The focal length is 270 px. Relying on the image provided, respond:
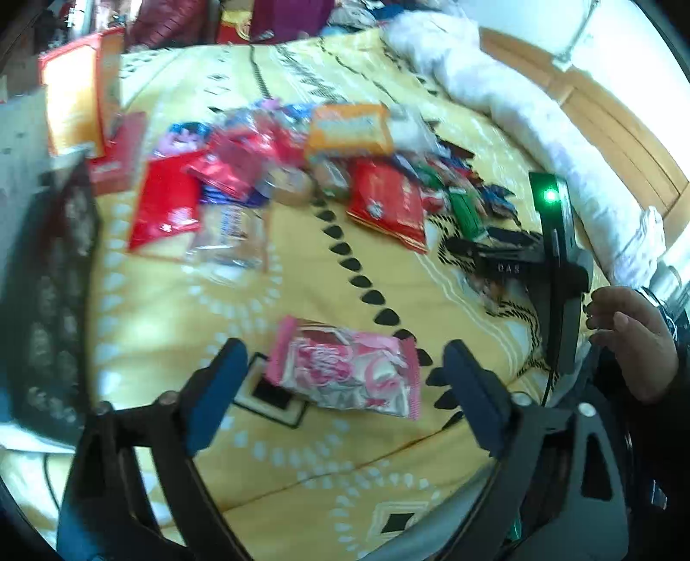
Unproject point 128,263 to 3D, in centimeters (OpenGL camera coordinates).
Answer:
(-14.9, 0.8, -14.2)

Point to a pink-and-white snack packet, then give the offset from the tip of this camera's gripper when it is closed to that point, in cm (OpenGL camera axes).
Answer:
(345, 373), offset (0.2, -1.3, 0.8)

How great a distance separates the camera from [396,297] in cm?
19.4

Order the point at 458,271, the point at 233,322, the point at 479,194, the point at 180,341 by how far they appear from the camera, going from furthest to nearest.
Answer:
the point at 479,194, the point at 458,271, the point at 233,322, the point at 180,341

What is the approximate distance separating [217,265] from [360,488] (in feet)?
0.543

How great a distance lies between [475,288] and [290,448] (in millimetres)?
197

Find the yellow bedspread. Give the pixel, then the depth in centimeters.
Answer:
(301, 474), 10.5 centimeters

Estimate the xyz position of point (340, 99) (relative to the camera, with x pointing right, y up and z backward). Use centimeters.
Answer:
(0.0, 35.4, -45.0)

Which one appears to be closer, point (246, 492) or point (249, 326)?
point (246, 492)

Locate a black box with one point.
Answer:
(51, 268)

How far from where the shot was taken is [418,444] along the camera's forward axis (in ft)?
0.424

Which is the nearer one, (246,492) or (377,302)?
(246,492)

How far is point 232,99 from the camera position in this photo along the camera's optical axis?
33.9 centimetres

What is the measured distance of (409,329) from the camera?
17.3cm

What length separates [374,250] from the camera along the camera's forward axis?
0.224m

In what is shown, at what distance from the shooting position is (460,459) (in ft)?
0.418

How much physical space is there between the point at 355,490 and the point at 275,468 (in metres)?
0.045

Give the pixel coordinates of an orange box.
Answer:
[73, 95]

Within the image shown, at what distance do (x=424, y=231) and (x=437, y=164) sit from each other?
127mm

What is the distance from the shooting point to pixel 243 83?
0.392 metres

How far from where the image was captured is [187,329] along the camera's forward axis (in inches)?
5.22

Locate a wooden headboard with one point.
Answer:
(604, 112)
